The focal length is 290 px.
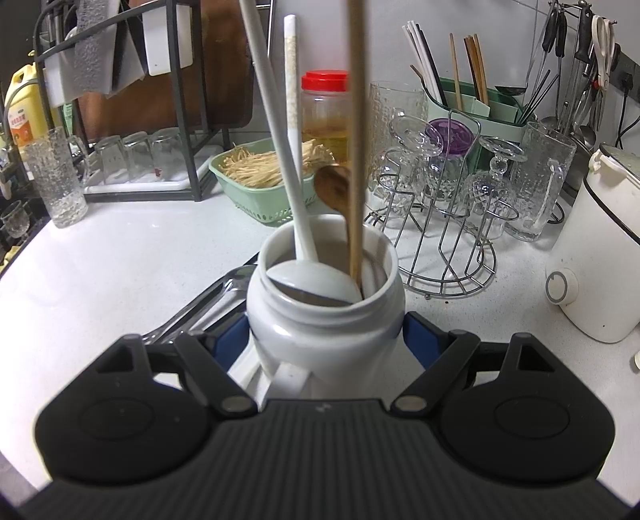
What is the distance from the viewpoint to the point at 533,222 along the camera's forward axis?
0.317 metres

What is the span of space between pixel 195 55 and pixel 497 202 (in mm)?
446

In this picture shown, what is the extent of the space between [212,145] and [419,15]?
0.433 metres

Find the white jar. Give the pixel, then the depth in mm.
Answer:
(324,315), 101 mm

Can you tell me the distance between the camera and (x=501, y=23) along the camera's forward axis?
31.9cm

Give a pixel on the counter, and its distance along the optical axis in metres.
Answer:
(119, 256), 0.311 metres

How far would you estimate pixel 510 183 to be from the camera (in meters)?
0.285

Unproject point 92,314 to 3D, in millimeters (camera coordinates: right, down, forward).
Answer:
(-249, 74, 241)

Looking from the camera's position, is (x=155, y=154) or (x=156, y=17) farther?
(x=155, y=154)

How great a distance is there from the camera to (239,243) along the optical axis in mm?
336

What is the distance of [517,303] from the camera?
27.2 centimetres

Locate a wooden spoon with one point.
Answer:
(334, 192)

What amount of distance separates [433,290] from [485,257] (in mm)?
100

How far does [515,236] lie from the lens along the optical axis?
1.178 feet

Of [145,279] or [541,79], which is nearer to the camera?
[145,279]

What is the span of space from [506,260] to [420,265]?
0.125m

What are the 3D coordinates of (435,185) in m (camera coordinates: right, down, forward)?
(0.126, -0.069, 0.317)

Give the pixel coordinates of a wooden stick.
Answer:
(355, 140)

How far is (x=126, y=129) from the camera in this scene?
41.7cm

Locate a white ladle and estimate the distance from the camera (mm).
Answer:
(308, 275), 112 mm

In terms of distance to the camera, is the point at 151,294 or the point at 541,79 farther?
the point at 541,79

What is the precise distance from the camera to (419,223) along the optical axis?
368 millimetres
